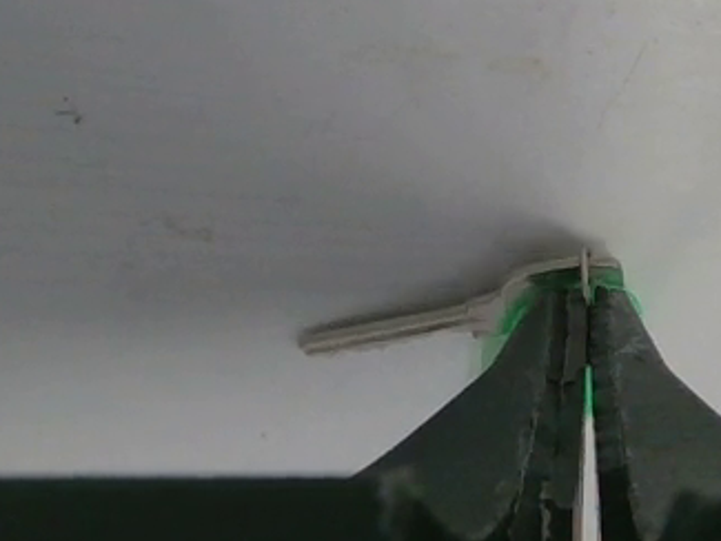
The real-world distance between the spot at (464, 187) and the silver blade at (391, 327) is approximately 32 millimeters.
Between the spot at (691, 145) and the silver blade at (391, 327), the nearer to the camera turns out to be the spot at (691, 145).
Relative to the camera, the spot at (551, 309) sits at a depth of 128 millimeters.
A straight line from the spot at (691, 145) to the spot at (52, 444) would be 116 millimeters long.
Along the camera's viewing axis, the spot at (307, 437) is 184 millimeters out.
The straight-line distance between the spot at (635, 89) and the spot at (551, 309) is 32 millimeters.
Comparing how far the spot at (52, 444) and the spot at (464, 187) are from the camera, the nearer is the spot at (464, 187).
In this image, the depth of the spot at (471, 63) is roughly 120 millimeters.
